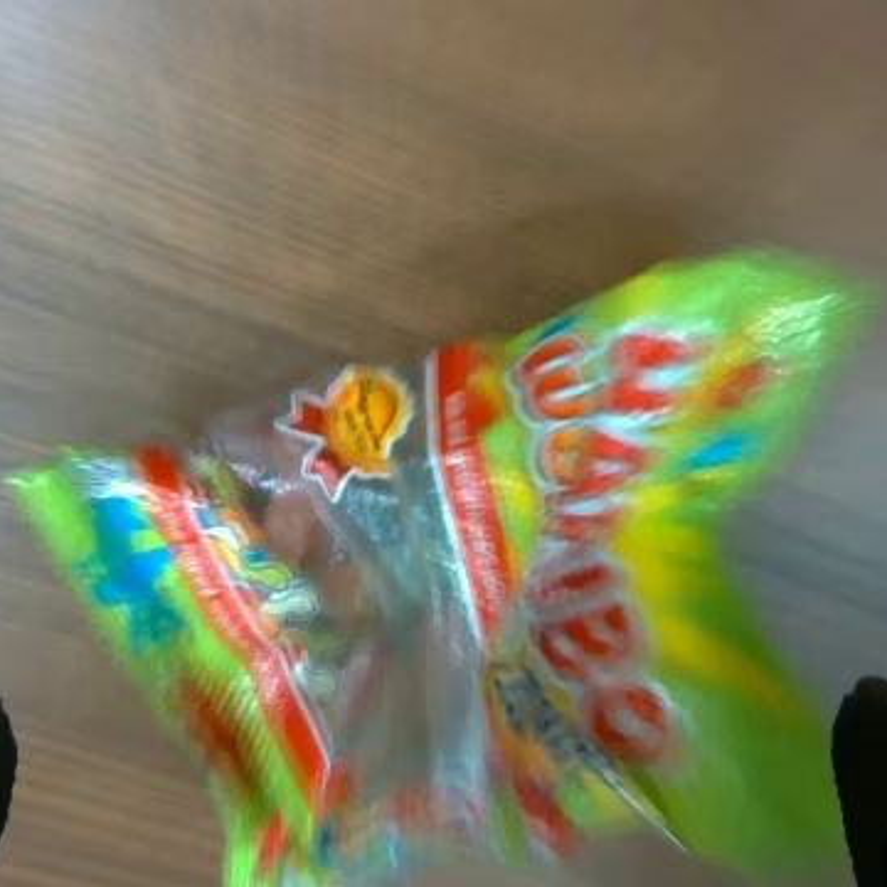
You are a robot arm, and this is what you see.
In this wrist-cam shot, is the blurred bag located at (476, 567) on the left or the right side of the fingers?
Right.
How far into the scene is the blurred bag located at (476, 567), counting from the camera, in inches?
6.5 inches.
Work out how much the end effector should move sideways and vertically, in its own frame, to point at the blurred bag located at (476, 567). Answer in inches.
0.4 inches right, then 0.9 inches down.
